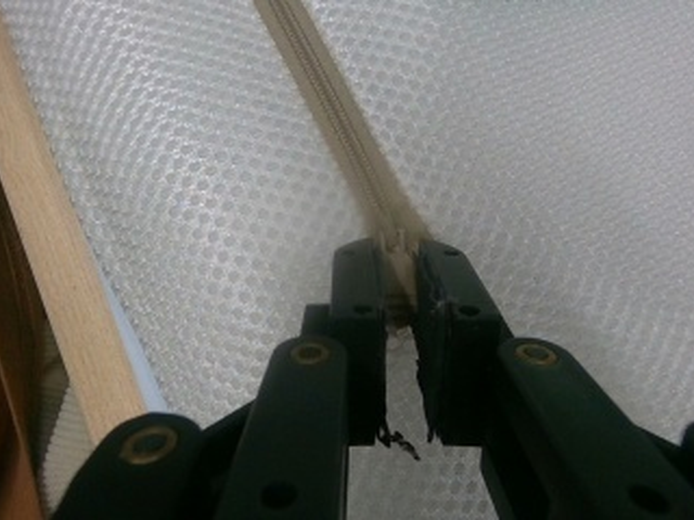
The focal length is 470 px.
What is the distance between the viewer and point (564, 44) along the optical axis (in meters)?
0.16

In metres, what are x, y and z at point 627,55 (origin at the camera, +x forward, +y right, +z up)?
(0.162, 0.097, 0.071)

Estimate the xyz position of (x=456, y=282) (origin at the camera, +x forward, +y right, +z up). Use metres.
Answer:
(0.086, 0.020, -0.004)

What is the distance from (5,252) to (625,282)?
22.9 cm

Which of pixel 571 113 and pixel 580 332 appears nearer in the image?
pixel 580 332

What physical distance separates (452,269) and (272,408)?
46mm

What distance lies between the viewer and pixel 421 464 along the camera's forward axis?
0.10 m

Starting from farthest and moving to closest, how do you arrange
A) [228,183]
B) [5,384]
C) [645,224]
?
[5,384], [645,224], [228,183]

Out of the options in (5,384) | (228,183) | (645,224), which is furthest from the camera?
(5,384)

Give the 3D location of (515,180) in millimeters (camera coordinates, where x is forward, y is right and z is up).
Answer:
(135, 48, 23)

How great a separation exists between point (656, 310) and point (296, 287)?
0.10 m

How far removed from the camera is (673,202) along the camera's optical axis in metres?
0.15

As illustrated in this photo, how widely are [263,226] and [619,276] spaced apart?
0.329 feet

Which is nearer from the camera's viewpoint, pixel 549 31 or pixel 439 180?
pixel 439 180

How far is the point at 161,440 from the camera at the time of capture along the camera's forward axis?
6.0cm

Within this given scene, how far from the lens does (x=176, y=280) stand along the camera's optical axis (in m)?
0.11

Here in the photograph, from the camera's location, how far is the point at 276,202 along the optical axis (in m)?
0.12

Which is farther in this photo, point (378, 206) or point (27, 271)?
point (27, 271)

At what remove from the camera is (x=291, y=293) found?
0.368 ft

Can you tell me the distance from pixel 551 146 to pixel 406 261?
0.232 feet

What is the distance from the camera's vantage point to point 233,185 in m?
0.12

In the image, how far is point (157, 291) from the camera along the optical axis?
116mm

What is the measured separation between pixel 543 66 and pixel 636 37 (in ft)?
0.13
